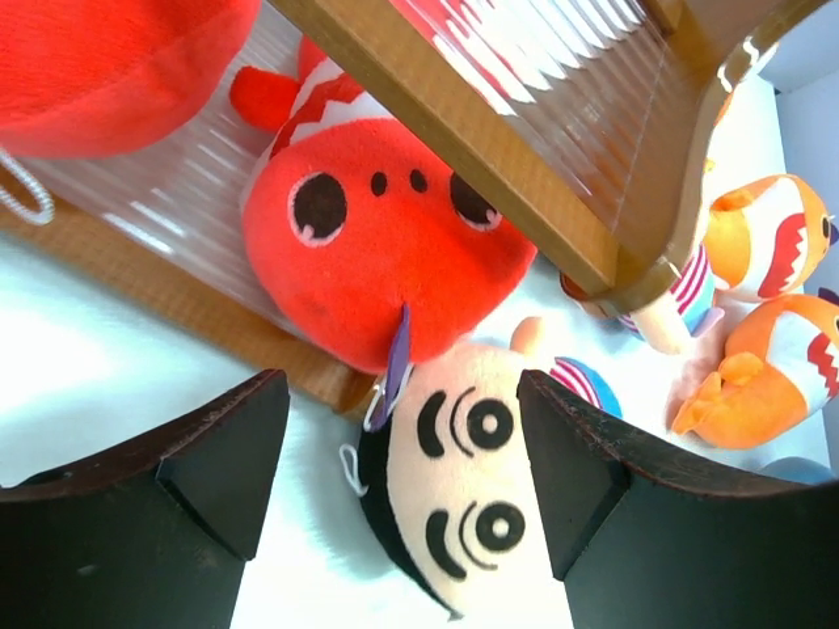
A person faces the camera. To push the orange shark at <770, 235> toward the purple tag at <400, 350>, which way should they slide it, their left or right? right
Which of the purple tag at <400, 350> or the orange shark has the larger y coordinate if y increases downward in the image? the purple tag
If this photo were rotated 180 degrees, which side would the orange shark be on, right or left? left
